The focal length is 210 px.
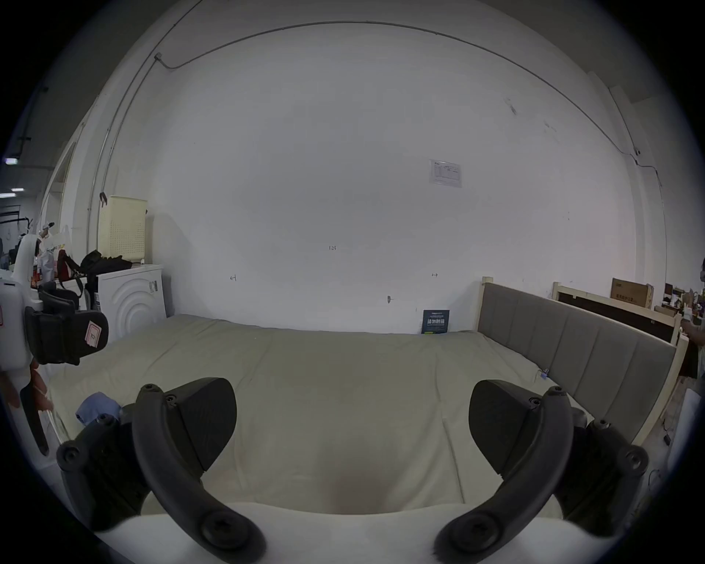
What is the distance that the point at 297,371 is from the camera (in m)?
0.715

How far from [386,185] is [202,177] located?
4.238 ft

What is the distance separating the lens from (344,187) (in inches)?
44.94

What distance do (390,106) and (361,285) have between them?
3.991 ft

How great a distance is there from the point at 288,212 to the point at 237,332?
2.462 ft

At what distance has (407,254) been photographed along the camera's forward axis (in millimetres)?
1195

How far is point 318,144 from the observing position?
109.7 centimetres

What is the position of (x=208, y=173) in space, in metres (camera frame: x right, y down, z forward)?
(-1.016, -0.763, 1.112)

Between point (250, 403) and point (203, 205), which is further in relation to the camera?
point (203, 205)

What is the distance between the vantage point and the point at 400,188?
3.744 ft

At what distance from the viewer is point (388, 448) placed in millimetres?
389

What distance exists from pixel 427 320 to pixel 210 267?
148.3 centimetres

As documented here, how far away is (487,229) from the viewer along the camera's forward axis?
3.821 ft

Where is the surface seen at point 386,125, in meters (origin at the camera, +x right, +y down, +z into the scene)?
(0.213, -0.999, 1.076)

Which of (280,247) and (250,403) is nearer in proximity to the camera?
(250,403)

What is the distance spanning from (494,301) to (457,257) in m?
0.358

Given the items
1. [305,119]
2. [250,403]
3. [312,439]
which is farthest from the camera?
[305,119]

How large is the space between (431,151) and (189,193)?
170.8 cm

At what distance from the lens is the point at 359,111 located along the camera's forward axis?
1059 mm

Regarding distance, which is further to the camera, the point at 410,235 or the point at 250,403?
the point at 410,235

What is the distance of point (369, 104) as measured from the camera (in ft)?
3.443

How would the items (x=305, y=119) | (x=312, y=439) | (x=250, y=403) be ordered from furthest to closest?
(x=305, y=119)
(x=250, y=403)
(x=312, y=439)

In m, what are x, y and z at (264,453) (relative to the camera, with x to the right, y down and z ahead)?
(-0.202, 0.391, 0.341)
